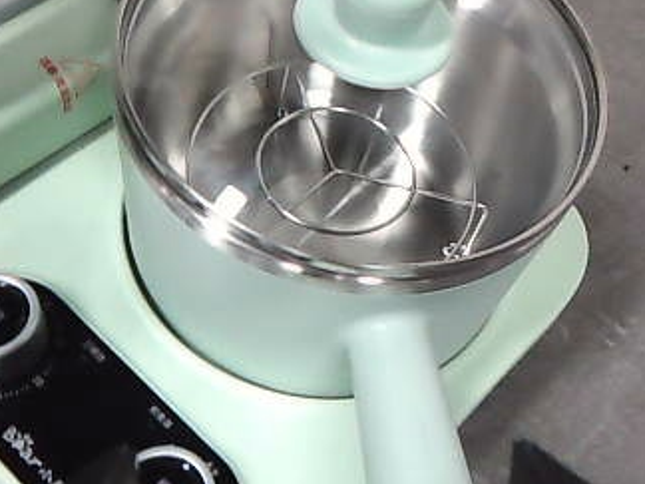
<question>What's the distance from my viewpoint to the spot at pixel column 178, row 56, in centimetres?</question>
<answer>approx. 29.9 centimetres</answer>
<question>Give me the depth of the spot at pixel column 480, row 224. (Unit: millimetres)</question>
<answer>approx. 313 millimetres</answer>
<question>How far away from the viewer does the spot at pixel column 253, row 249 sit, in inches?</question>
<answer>approx. 9.8 inches</answer>
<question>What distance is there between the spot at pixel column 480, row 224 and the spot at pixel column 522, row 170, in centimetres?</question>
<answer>approx. 2.4 centimetres</answer>
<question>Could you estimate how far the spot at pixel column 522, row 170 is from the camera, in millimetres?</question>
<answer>approx. 302 millimetres</answer>
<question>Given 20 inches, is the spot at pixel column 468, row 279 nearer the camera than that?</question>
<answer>yes</answer>
